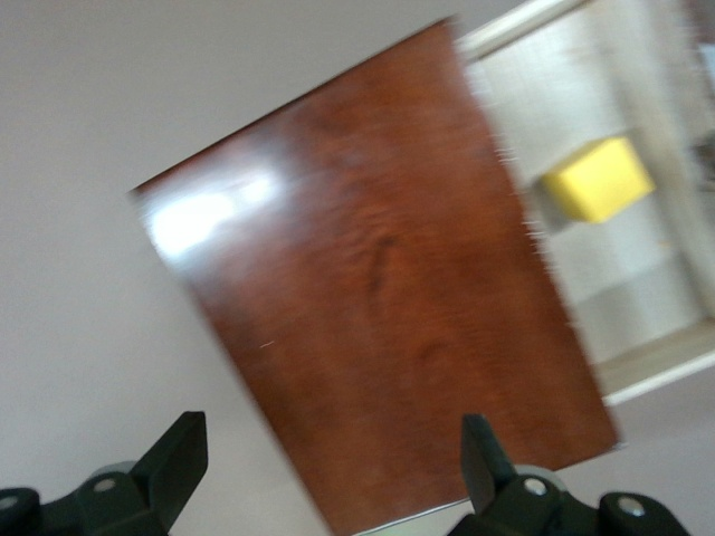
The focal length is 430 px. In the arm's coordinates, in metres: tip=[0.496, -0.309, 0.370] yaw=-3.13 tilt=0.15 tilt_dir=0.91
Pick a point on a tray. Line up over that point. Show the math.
Tray: at (627, 279)
Going straight down, the gripper lands at: (367, 310)
Gap right in the picture: about 0.231 m
Gap up in the picture: about 0.004 m
Picture right, in the arm's axes = (cos(yaw), sin(yaw)) = (cos(-3.13), sin(-3.13)) = (-1.000, -0.012)
Picture up, in the arm's axes = (-sin(yaw), cos(yaw)) = (0.012, -1.000)
Move = gap right * picture right + gap up * picture up = 0.231 * (-1.000, -0.012) + 0.004 * (0.012, -1.000) = (-0.231, -0.007) m
New position = tip + move = (0.496, -0.309) + (-0.231, -0.007) = (0.265, -0.316) m
Length of the move = sqrt((-0.231)^2 + (-0.007)^2) = 0.231 m
Already lined up (within 0.02 m)? 0.231 >= 0.02, so no
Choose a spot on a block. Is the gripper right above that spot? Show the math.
Block: at (598, 179)
Going straight down, the gripper lands at: (367, 310)
Gap right in the picture: about 0.176 m
Gap up in the picture: about 0.094 m
Picture right, in the arm's axes = (cos(yaw), sin(yaw)) = (cos(-3.13), sin(-3.13)) = (-1.000, -0.012)
Picture up, in the arm's axes = (-sin(yaw), cos(yaw)) = (0.012, -1.000)
Move = gap right * picture right + gap up * picture up = 0.176 * (-1.000, -0.012) + 0.094 * (0.012, -1.000) = (-0.175, -0.096) m
New position = tip + move = (0.496, -0.309) + (-0.175, -0.096) = (0.321, -0.405) m
Length of the move = sqrt((-0.175)^2 + (-0.096)^2) = 0.200 m
Lined up (within 0.02 m)? 0.200 >= 0.02, so no
